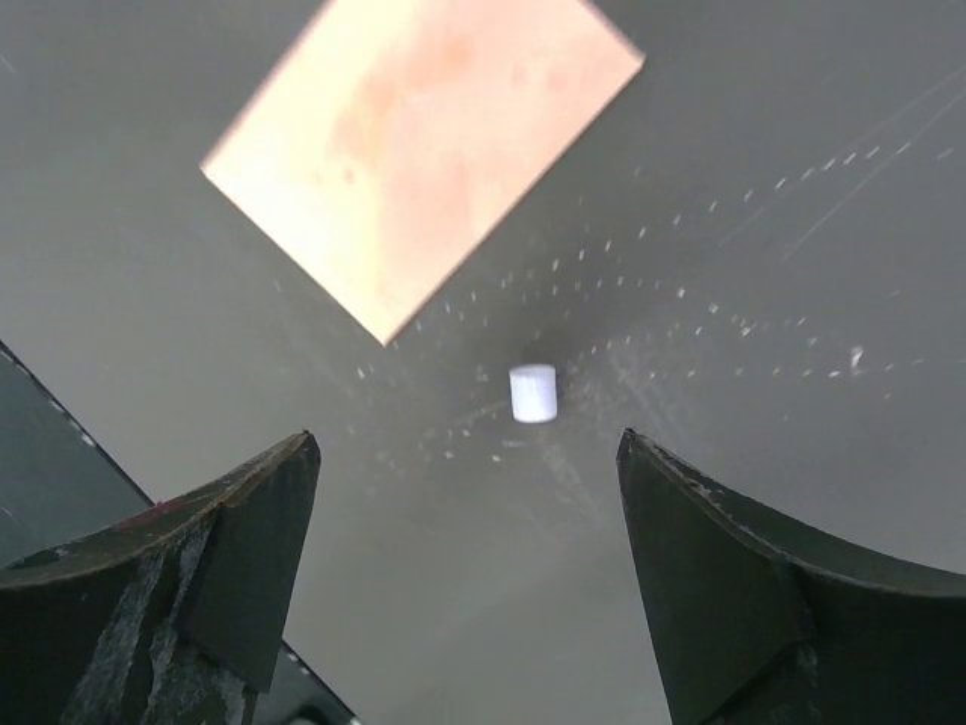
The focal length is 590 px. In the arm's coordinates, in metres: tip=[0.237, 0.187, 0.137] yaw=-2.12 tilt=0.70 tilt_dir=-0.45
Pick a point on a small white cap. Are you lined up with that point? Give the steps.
Small white cap: at (532, 381)
Where the gripper would land if it went straight down: (493, 363)
Gap right in the image ~ 0.018 m
Gap up in the image ~ -0.005 m
Image right, in the arm's axes = (cos(yaw), sin(yaw)) = (cos(-2.12), sin(-2.12)) = (-0.522, -0.853)
Image up, in the arm's axes = (-sin(yaw), cos(yaw)) = (0.853, -0.522)
Move = gap right * image right + gap up * image up = 0.018 * (-0.522, -0.853) + (-0.005) * (0.853, -0.522) = (-0.014, -0.013) m
Goal = tip + move = (0.237, 0.187) + (-0.014, -0.013) = (0.223, 0.174) m
Length of the move = sqrt((-0.014)**2 + (-0.013)**2) = 0.019 m
Lined up (within 0.02 m)? 0.019 < 0.02, so yes
